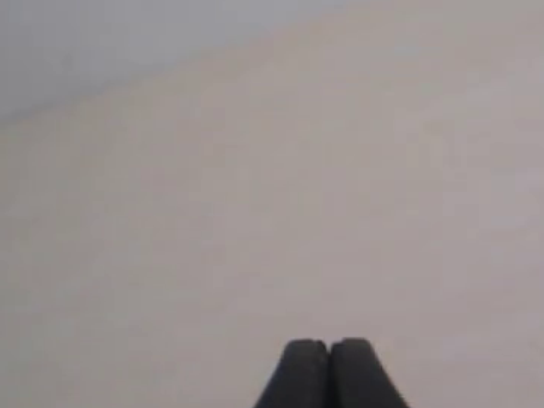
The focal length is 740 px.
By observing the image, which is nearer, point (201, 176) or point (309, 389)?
point (309, 389)

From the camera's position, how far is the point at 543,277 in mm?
425

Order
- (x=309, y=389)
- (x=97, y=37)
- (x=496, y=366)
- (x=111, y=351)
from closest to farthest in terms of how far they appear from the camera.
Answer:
(x=309, y=389)
(x=496, y=366)
(x=111, y=351)
(x=97, y=37)

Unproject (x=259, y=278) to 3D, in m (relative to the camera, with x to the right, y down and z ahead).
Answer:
(-0.008, 0.049, 0.487)

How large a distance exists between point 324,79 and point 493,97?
0.135 metres

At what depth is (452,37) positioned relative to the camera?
0.574 metres

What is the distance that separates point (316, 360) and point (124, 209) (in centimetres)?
47.2

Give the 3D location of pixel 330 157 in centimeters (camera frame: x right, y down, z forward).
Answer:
(4.2, -3.3, 53.4)

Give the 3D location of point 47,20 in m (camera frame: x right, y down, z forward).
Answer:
(-0.184, -0.152, 0.628)

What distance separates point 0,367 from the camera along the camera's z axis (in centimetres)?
50.8

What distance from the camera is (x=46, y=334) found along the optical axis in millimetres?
514

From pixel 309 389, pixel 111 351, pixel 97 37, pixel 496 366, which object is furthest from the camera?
pixel 97 37

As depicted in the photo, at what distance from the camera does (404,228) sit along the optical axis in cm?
47.6

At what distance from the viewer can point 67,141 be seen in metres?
0.630

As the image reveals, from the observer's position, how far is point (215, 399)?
1.457 ft

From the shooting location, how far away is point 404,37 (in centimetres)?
59.0

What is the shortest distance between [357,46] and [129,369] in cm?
30.7

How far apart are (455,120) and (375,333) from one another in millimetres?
173

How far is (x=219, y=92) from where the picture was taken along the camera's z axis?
0.614 m

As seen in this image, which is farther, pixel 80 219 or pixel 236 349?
pixel 80 219

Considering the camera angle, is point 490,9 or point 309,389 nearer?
point 309,389

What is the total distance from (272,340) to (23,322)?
0.602 ft

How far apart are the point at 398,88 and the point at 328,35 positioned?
9.5cm
